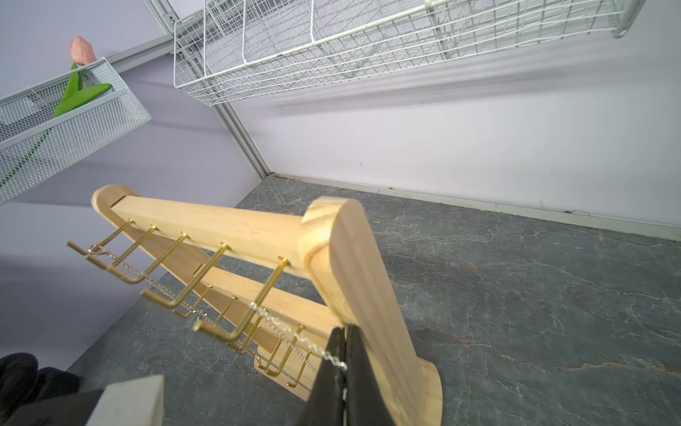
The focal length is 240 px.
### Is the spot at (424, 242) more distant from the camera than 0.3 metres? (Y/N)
Y

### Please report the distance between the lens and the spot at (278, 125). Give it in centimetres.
around 61.1 centimetres

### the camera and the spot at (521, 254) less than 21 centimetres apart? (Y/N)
N

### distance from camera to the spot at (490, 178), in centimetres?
around 38.5 centimetres

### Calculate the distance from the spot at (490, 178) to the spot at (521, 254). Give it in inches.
around 4.7 inches

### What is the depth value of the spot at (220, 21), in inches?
around 17.6 inches

